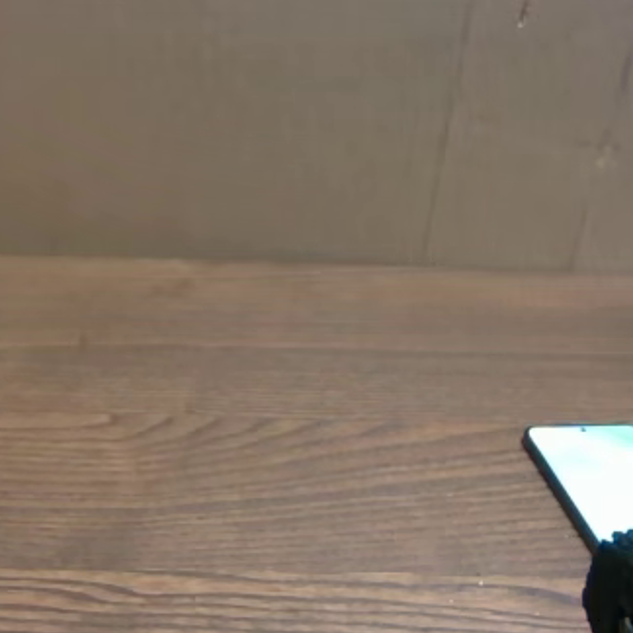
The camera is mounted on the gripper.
How far is the phone laterally from where the fingertips are?
A. right by 198 mm B. left by 198 mm
Answer: A
What is the depth gap between the gripper fingertips and the phone, along the approach direction only?
A. 452 mm B. 668 mm C. 305 mm D. 206 mm
Answer: D
